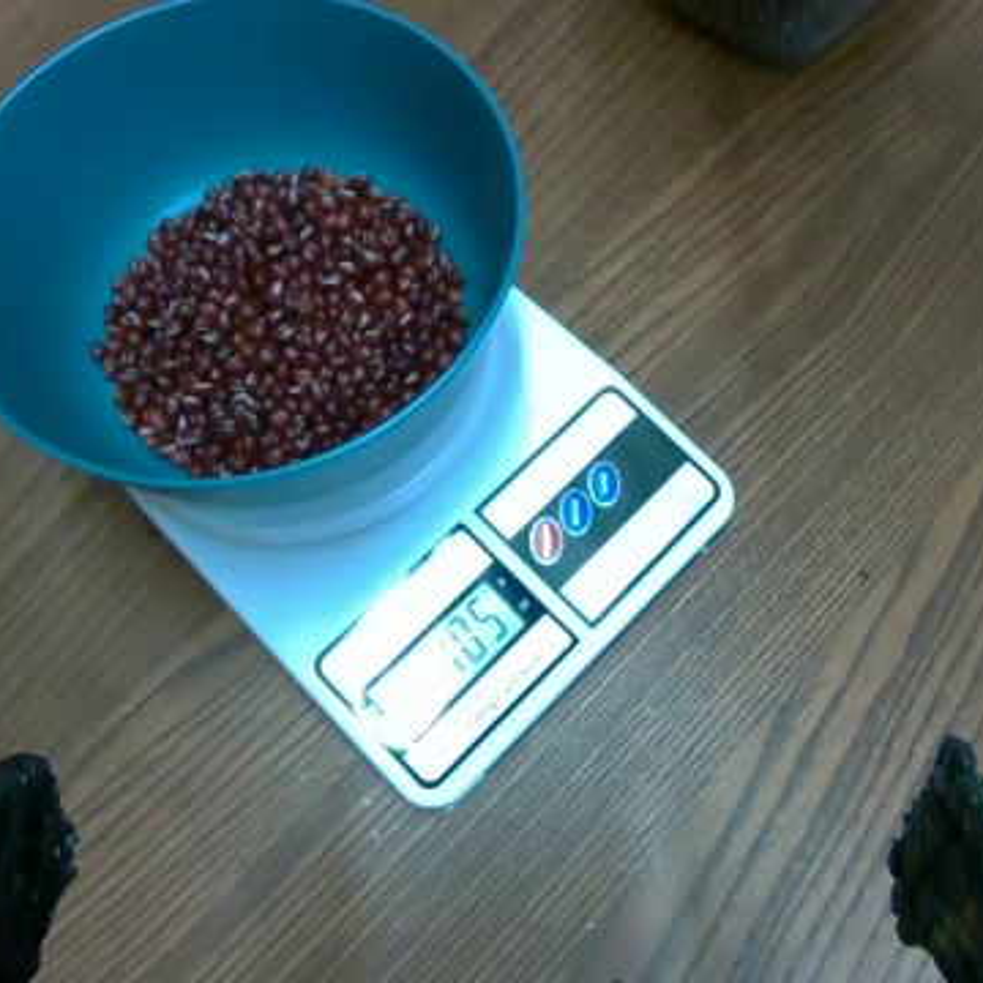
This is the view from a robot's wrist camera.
Prompt: To aim at the bright blue bowl near (219, 86), where should the TCP go, across and up or down? (in millimetres)
Response: left: 95 millimetres and up: 65 millimetres

Prompt: The bright blue bowl near (219, 86): still ahead of the fingertips after they advance 550 millimetres in the direction they face? (yes/no)
Response: no

Prompt: Fingertips to the white scale near (432, 588), what's the distance? (in millimetres)
Response: 199 millimetres

